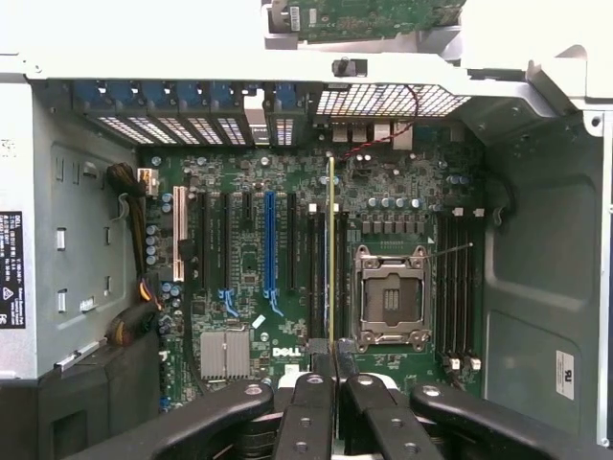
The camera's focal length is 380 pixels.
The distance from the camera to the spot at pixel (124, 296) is 12.6 inches.
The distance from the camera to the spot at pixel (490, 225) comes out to 14.2 inches.
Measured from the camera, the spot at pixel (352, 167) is 14.1 inches away.
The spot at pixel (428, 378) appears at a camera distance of 14.5 inches.
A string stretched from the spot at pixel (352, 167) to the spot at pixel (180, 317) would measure 8.5 inches.
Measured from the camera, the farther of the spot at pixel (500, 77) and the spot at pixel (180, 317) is the spot at pixel (180, 317).
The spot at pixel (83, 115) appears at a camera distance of 9.7 inches.
